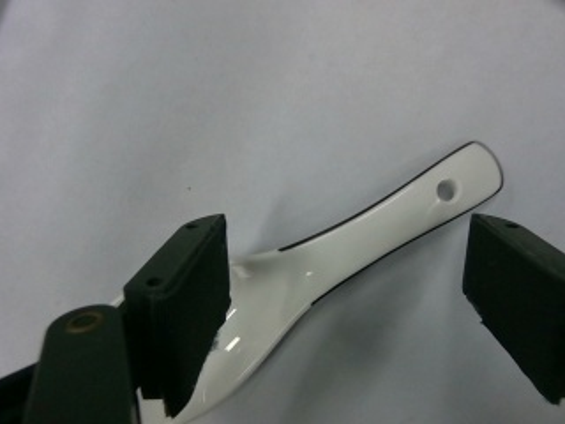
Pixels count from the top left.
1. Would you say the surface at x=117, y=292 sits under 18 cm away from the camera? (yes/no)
Yes
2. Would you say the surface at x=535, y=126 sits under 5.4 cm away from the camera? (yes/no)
No
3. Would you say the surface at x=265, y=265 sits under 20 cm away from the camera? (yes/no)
Yes
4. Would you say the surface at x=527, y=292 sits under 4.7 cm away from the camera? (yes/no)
No
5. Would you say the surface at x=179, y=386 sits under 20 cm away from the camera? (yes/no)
Yes
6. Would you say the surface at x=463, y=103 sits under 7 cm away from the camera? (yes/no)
No
